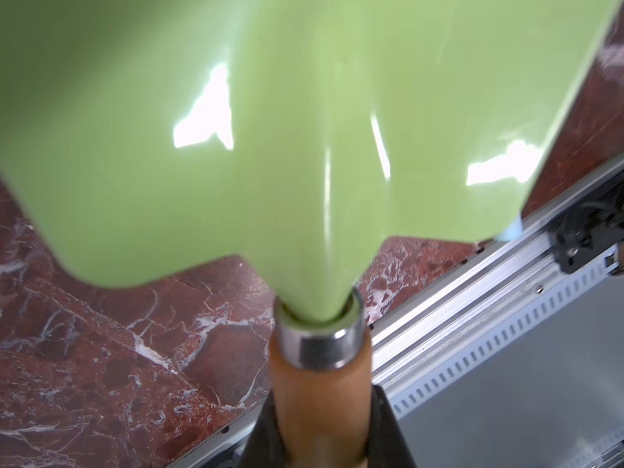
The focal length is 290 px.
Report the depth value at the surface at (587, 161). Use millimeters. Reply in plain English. That's 276 mm.
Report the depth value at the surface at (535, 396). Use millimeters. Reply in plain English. That's 385 mm.
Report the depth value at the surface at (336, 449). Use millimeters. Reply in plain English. That's 66 mm.
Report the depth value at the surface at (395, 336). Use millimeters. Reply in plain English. That's 311 mm.
